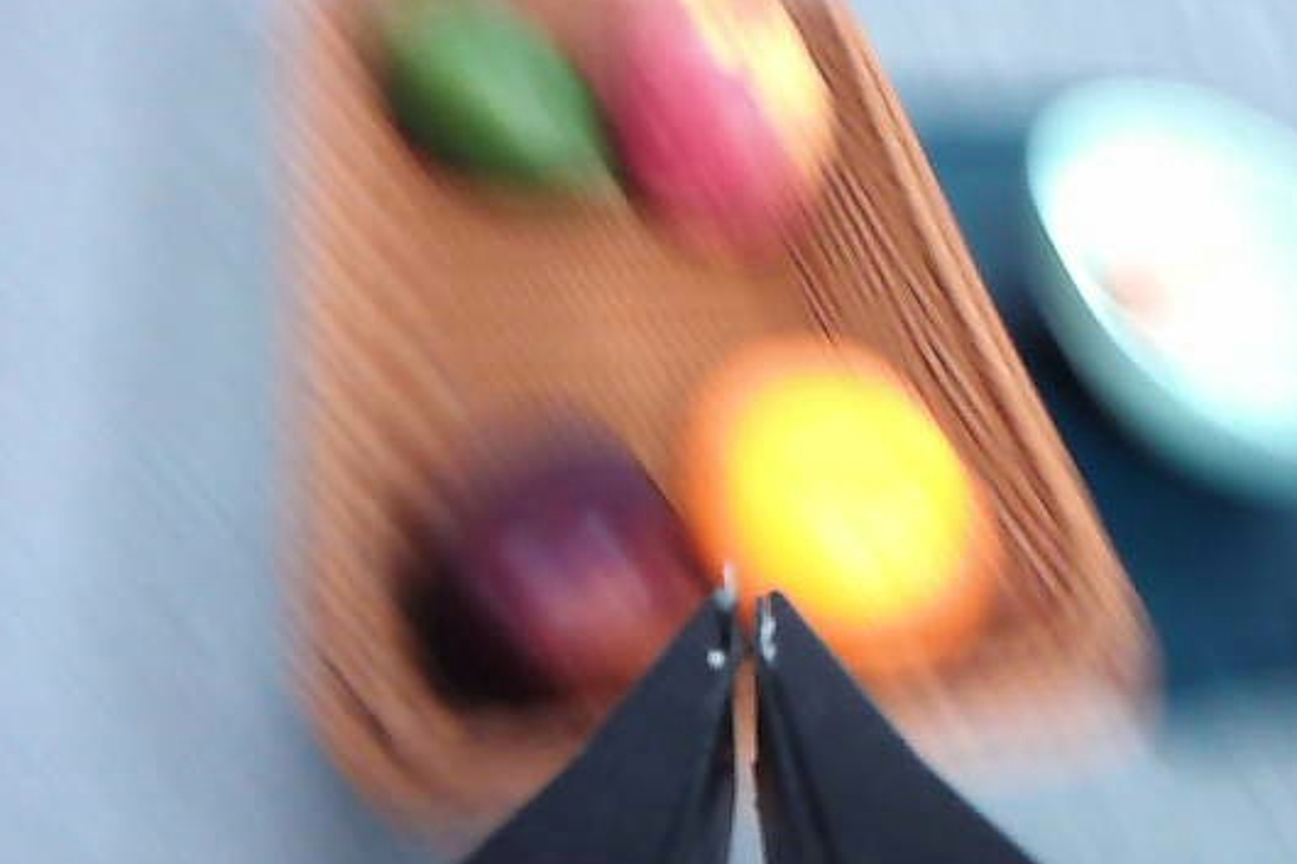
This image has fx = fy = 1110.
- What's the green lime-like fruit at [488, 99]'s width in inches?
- 3 inches
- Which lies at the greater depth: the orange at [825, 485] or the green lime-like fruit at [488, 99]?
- The green lime-like fruit
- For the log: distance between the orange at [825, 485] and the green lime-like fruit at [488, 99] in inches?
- 7 inches
